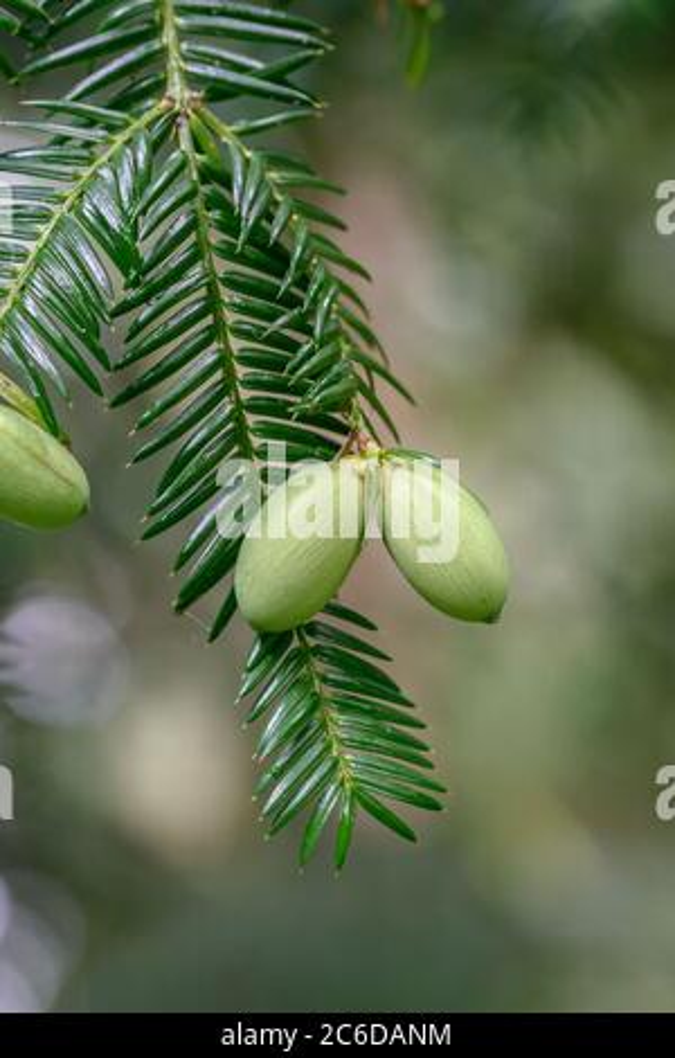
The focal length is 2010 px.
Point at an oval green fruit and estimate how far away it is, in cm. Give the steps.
Position in the image: (302, 545)
Endpoints: (253, 626), (354, 458)
Span in the image = √((354 - 253)² + (626 - 458)²) = 196 px
True span ≈ 3.0 cm
Depth = focal length · true span / span in the image = 2010 · 3.0 / 196 = 30.8 cm
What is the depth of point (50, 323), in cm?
33.5
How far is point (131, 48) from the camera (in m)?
0.354
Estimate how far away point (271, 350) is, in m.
0.354
